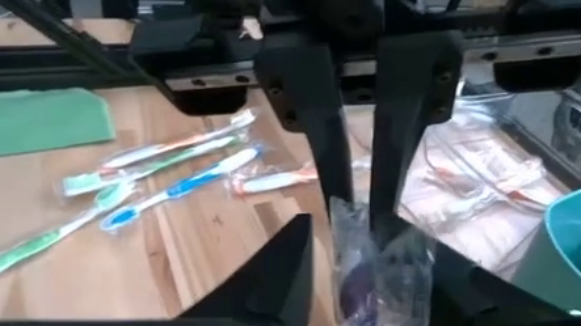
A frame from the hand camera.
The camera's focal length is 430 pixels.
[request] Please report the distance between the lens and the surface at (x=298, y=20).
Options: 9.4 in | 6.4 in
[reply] 6.4 in
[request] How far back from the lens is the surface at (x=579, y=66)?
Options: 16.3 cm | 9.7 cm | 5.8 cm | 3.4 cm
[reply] 16.3 cm
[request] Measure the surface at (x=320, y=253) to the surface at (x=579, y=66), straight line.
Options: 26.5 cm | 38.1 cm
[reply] 26.5 cm
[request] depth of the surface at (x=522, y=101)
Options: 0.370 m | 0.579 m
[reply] 0.579 m
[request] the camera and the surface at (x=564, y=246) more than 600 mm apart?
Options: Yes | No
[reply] No
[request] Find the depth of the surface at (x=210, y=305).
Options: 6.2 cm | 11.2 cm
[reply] 6.2 cm
